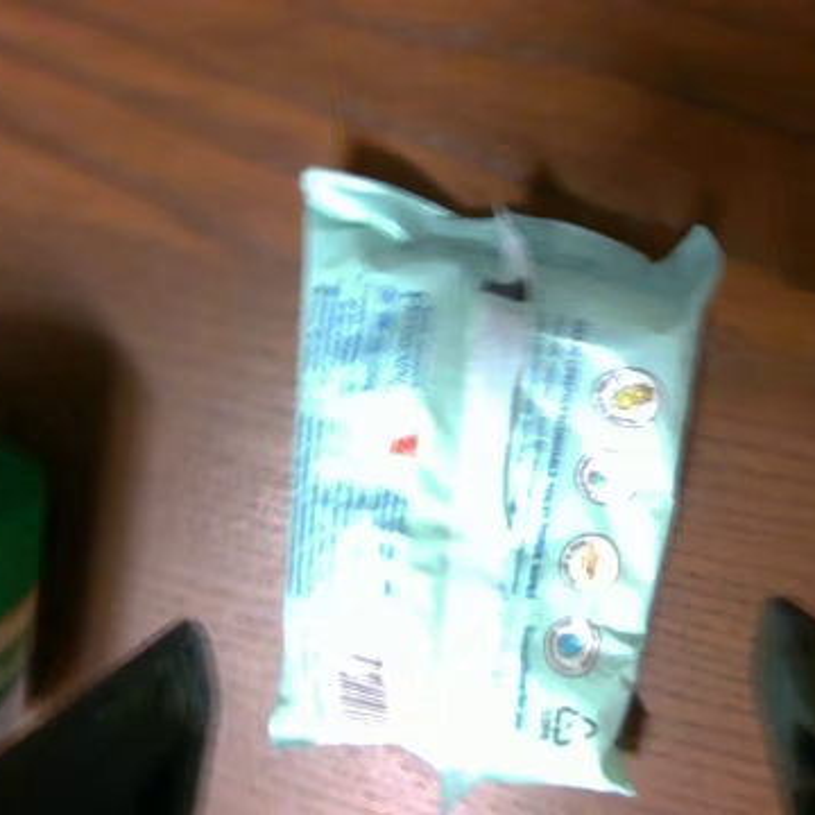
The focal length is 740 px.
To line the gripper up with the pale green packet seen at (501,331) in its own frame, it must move 1 inch up.
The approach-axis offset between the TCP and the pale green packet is 2 inches.
